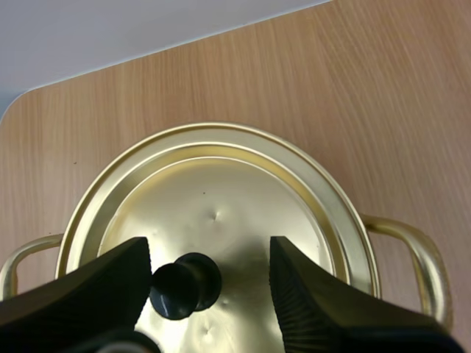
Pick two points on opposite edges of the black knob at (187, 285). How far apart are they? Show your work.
Actual size ≈ 3.2 cm
Opposite edges: (152, 303), (218, 270)
Size in the image = √((218 - 152)² + (303 - 270)²) = 74 px
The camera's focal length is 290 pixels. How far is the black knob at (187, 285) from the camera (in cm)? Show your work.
Depth = focal length × actual size / size in the image = 290 × 3.2 / 74 = 12.5 cm
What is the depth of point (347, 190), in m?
0.204
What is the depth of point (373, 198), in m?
0.200
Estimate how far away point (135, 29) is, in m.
0.230
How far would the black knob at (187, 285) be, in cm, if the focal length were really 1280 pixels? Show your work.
Depth = focal length × actual size / size in the image = 1280 × 3.2 / 74 = 55.4 cm
